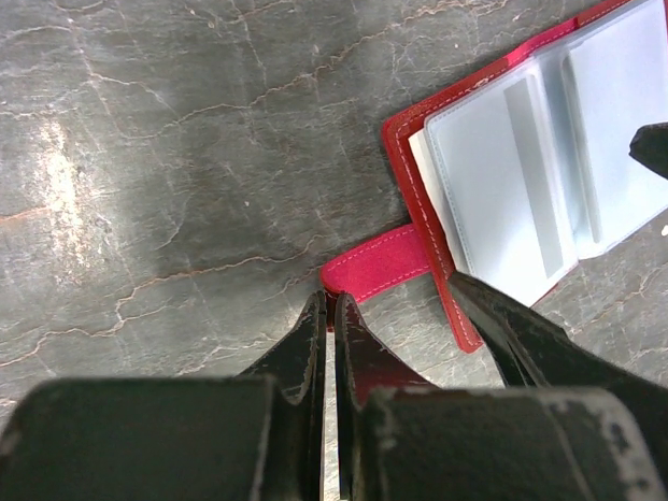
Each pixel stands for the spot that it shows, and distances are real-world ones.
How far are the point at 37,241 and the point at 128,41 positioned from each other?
6.3 centimetres

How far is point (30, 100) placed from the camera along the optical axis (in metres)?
0.113

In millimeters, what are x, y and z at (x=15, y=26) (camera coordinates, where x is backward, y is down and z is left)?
(-108, -58, 82)

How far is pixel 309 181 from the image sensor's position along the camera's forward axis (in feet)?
0.483

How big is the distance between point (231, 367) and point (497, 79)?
0.145m

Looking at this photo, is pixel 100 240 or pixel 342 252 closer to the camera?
pixel 100 240

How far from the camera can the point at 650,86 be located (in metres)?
0.176

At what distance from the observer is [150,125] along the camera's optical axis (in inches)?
4.92

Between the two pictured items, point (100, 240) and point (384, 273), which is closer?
point (100, 240)

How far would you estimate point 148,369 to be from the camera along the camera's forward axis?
14.3 cm

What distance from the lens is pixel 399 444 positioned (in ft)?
0.102

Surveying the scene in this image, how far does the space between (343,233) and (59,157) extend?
9.2 cm

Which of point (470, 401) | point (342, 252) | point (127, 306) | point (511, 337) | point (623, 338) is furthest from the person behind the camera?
point (623, 338)

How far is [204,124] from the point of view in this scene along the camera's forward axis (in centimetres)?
13.0

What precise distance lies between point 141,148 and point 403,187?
0.290 ft

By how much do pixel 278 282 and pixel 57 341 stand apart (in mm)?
72

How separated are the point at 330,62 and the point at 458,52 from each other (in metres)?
0.051

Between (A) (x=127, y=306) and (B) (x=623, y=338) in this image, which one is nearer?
(A) (x=127, y=306)

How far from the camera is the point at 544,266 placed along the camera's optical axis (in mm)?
180

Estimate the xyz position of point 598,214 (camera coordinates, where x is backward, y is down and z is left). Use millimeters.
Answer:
(-183, -16, -117)

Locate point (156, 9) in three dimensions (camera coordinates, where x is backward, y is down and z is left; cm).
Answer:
(-11.8, -6.8, 5.0)

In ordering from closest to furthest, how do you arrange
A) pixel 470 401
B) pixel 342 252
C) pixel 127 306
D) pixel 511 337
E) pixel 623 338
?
pixel 470 401 < pixel 511 337 < pixel 127 306 < pixel 342 252 < pixel 623 338

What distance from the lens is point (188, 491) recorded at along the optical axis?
0.096 ft
